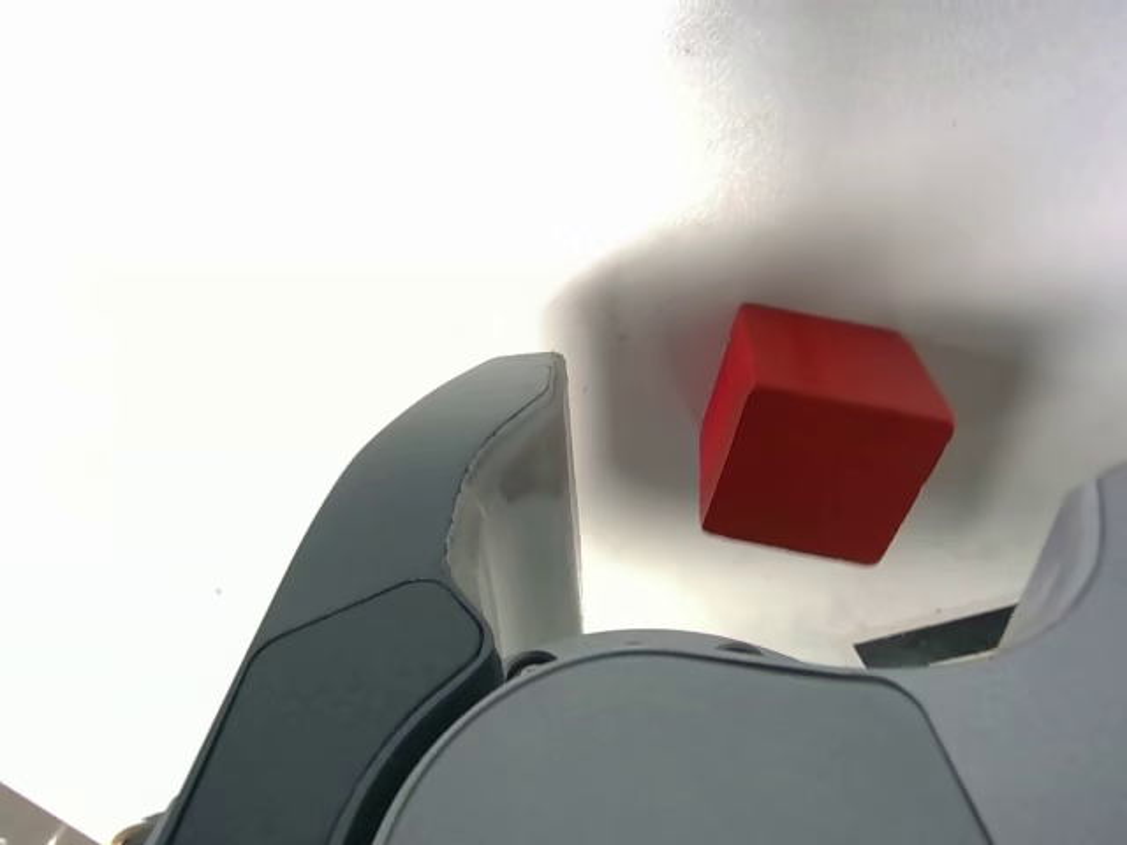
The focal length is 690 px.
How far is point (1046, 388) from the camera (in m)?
0.16
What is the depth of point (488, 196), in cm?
15.6
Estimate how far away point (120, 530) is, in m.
0.25
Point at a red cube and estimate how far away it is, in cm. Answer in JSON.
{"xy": [819, 433], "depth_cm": 13.2}
